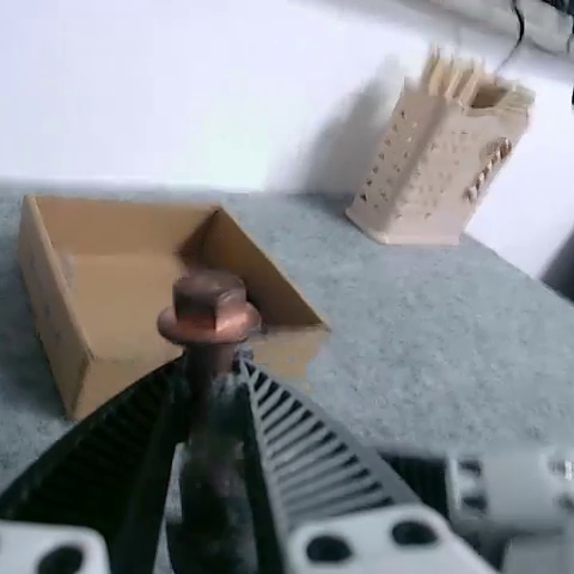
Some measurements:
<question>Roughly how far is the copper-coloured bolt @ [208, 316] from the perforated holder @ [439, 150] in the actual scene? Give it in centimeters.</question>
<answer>approx 49.0 cm</answer>
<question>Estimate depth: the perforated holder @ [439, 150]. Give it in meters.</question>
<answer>That's 0.528 m.</answer>
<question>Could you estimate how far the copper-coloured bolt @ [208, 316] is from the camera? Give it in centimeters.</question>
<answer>10.7 cm or so.</answer>
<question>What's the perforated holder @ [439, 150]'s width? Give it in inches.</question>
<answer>Roughly 5.0 in.</answer>
